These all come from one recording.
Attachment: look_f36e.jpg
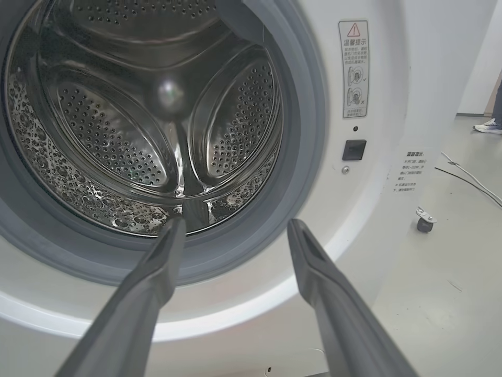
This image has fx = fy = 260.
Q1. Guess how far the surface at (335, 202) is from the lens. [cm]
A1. 27.6 centimeters

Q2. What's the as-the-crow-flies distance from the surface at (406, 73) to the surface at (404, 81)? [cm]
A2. 0.7 centimeters

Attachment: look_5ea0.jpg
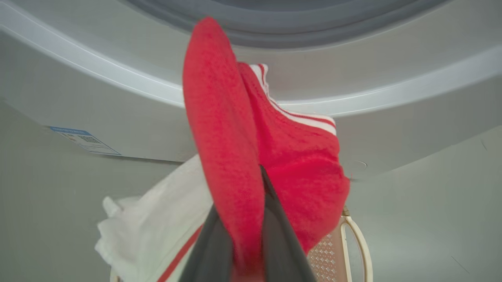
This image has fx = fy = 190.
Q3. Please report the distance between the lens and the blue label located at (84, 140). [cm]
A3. 27.8 centimeters

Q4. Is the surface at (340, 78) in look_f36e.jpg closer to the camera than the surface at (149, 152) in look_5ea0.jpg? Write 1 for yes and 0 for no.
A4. 1

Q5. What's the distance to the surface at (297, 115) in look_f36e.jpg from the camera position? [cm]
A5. 22.0 centimeters

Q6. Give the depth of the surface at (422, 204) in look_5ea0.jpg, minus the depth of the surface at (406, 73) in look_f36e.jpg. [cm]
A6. 21.3 centimeters

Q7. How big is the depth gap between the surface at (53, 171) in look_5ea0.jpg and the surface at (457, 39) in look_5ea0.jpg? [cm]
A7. 23.9 centimeters

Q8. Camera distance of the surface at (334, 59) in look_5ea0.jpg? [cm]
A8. 14.8 centimeters

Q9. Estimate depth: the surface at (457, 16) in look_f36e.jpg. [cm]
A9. 19.0 centimeters

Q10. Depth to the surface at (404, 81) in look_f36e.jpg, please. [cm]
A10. 21.1 centimeters

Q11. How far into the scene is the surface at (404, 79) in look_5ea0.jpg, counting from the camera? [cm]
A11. 15.4 centimeters

